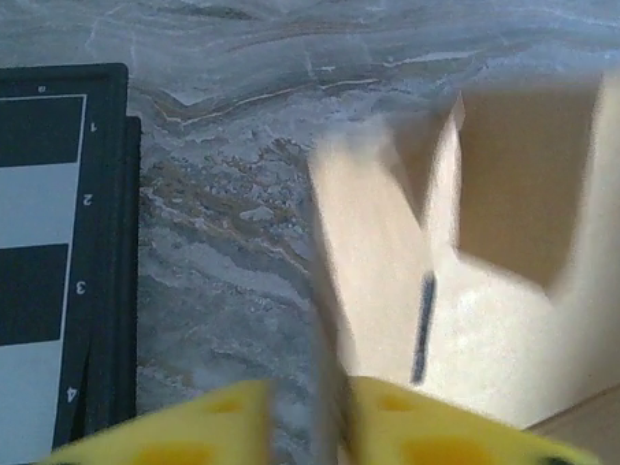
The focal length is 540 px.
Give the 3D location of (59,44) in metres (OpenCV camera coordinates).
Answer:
(-0.154, -0.116, 0.320)

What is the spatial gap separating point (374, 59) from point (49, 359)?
25.2cm

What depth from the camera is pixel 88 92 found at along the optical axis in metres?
0.249

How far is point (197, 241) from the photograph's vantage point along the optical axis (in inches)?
10.27

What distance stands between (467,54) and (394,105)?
7.3 centimetres

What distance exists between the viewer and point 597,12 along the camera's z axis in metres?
0.381

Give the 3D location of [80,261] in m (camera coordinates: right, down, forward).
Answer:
(-0.089, 0.011, 0.206)

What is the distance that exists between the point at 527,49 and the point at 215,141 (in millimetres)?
218

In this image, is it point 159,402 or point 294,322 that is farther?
point 294,322

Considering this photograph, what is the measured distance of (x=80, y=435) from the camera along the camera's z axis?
176mm

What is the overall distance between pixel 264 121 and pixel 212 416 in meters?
0.244

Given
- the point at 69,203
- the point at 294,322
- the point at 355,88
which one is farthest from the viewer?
the point at 355,88

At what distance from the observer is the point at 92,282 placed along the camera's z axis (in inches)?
7.99

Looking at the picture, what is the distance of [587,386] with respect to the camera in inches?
8.70

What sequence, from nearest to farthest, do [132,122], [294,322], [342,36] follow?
[294,322] → [132,122] → [342,36]

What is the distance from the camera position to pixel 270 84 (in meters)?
0.317

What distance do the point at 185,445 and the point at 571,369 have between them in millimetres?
187

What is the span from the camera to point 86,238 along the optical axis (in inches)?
8.33

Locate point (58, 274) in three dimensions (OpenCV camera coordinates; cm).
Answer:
(-9.6, 1.6, 20.3)

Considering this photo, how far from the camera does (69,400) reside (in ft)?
0.594

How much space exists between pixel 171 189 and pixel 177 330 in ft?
0.249

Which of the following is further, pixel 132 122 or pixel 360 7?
pixel 360 7

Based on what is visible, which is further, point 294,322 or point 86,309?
point 294,322
